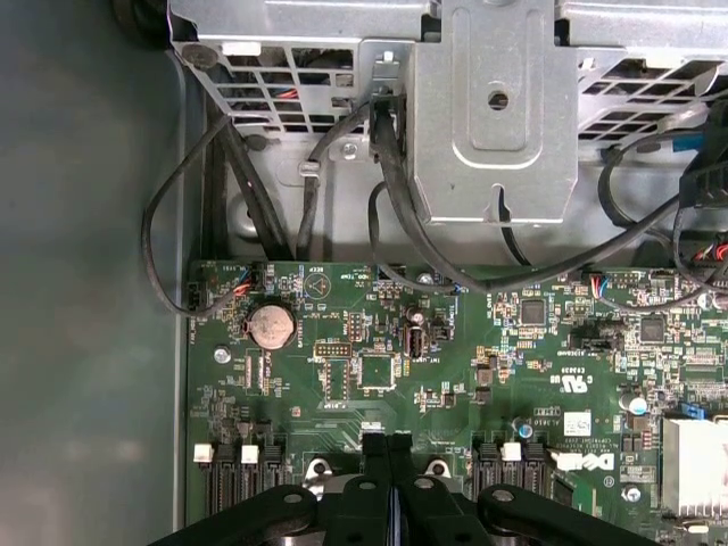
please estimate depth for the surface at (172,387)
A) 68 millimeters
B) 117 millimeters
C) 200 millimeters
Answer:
C
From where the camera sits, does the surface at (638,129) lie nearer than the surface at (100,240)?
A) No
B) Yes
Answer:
A
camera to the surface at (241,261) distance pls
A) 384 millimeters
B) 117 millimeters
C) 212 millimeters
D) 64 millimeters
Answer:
C
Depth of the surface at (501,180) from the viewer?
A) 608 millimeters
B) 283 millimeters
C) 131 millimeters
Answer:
C
